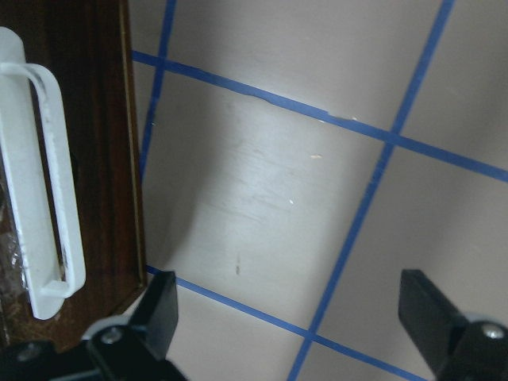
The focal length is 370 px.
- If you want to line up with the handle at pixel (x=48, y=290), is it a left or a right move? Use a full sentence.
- In this image, the handle at pixel (x=48, y=290) sits on the gripper's left.
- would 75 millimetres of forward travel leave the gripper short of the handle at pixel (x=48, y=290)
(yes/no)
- Yes.
